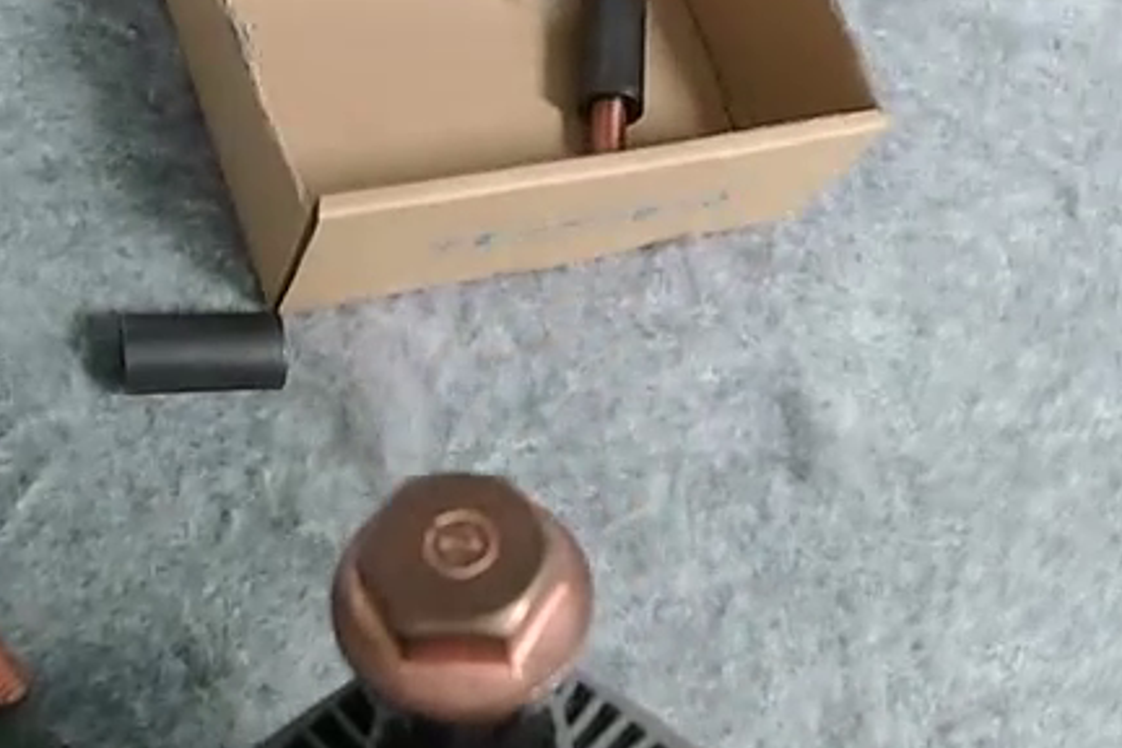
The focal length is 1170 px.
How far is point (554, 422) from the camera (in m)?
0.290
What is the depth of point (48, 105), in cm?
26.6
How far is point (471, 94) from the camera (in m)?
0.306
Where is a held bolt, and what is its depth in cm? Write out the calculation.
Pixel: (461, 596)
Edge pixels: (390, 705), (591, 601)
Apparent size = sqrt((591 - 390)^2 + (705 - 601)^2) = 226 px
Physical size ≈ 1.8 cm
Distance = focal length * physical size / apparent size = 1170 * 1.8 / 226 = 9.3 cm
